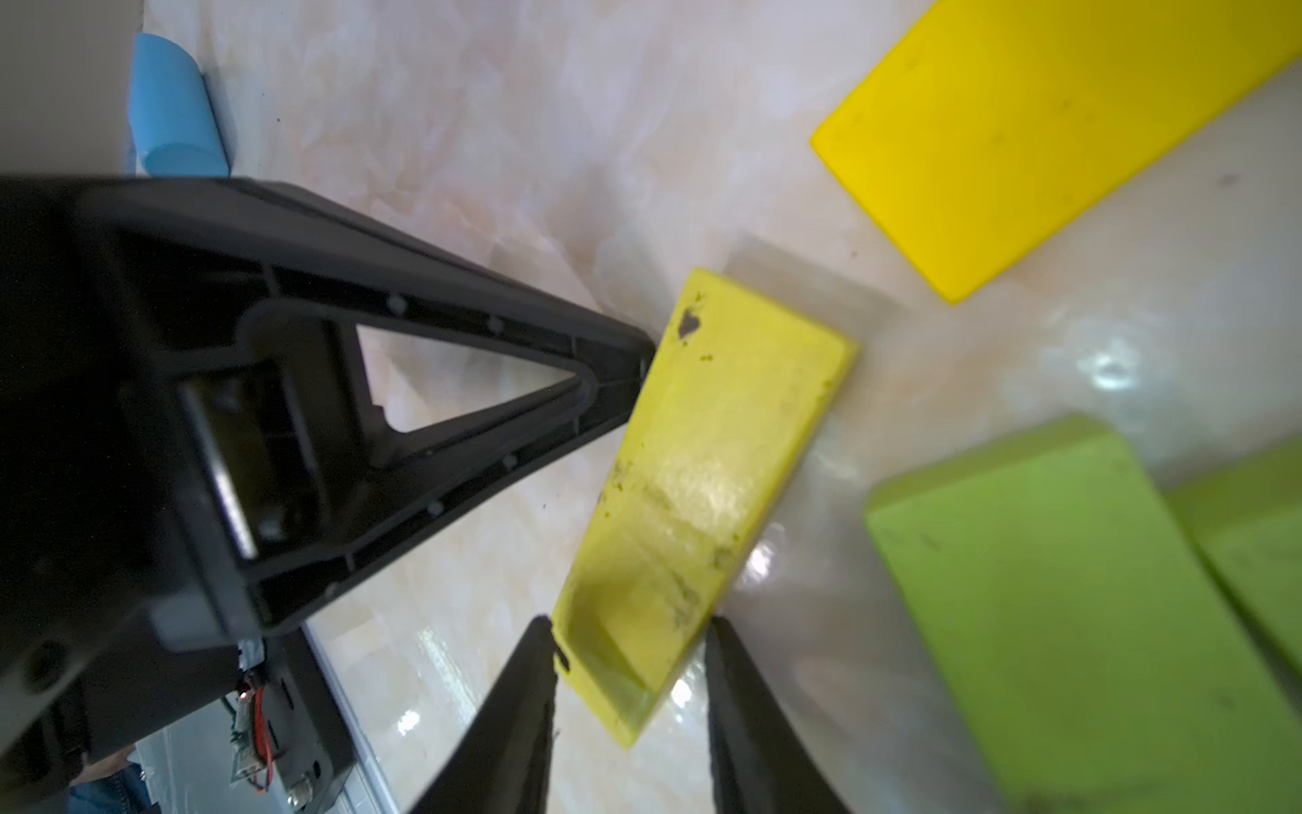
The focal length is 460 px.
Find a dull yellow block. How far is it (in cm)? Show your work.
Location: (712, 458)
Edges: (609, 473), (750, 550)
Apparent size = sqrt((750 - 609)^2 + (550 - 473)^2) = 161 px
Real size: about 2.9 cm
Depth = focal length * real size / apparent size = 460 * 2.9 / 161 = 8.3 cm
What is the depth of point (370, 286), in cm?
6.8
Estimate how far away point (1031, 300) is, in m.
0.07
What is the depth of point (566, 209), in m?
0.11
